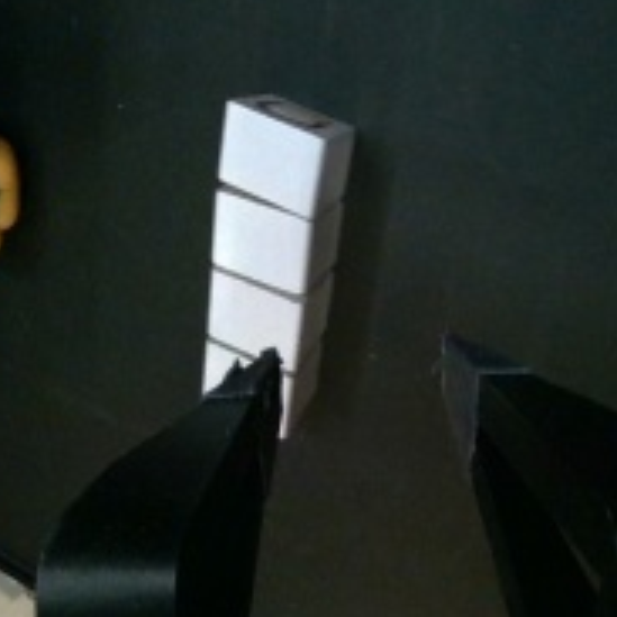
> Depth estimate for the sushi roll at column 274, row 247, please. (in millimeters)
About 183 millimeters.
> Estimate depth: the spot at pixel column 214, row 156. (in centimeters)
22.4 centimeters or so.
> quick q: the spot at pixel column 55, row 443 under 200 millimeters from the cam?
no
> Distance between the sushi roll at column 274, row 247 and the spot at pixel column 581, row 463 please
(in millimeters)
The distance is about 121 millimeters.
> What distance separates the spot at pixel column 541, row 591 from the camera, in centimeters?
I'd say 10.3 centimeters.
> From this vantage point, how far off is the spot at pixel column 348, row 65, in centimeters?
Roughly 19.5 centimeters.
